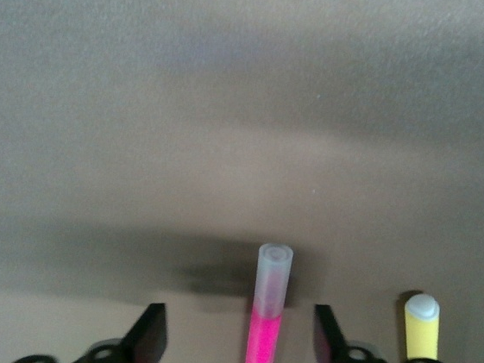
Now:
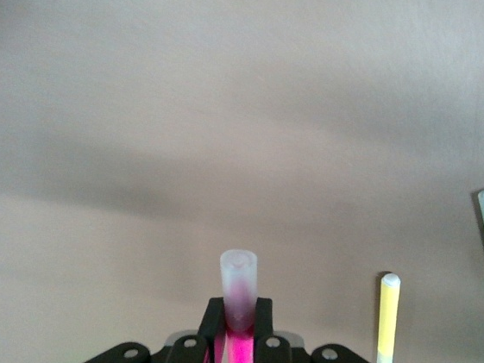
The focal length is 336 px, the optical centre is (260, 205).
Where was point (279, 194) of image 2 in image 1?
[193, 171]
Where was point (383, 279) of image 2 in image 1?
[408, 307]
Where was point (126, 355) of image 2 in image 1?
on the gripper
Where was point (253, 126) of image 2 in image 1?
[107, 36]
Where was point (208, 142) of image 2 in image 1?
[34, 82]
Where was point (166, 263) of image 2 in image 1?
[45, 302]
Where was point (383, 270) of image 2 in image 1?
[407, 291]
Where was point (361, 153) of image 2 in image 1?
[336, 72]
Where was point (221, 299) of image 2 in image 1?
on the gripper
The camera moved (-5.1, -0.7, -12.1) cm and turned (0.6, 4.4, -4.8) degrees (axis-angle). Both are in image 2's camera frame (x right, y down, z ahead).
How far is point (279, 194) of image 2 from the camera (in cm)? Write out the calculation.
Same point in image 1: (193, 171)
Lens distortion: small
Without the rotation = (193, 171) rotated by (-0.6, -4.4, 4.8) degrees = (169, 167)
Parallax in x = 169 - 279 = -110 px
Pixels from centre = 169 - 260 = -91 px
Depth = (focal length × move right - pixels from centre × move ahead) / parallax = (336 × (-5.1) - (-91) × (-12.1)) / (-110) = (-1713.6 - 1101.1) / (-110) = -2814.7 / (-110) = 25.6 cm
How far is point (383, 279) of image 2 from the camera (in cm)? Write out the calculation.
Same point in image 1: (408, 307)
Lens distortion: small
Without the rotation = (408, 307) rotated by (-0.6, -4.4, 4.8) degrees = (370, 319)
Parallax in y = 319 - 279 = 40 px
Pixels from centre = 319 - 205 = 114 px
Depth = (focal length × move down - pixels from centre × move ahead) / parallax = (336 × (-0.7) - 114 × (-12.1)) / 40 = (-235.2 - (-1379.4)) / 40 = 1144.2 / 40 = 28.6 cm
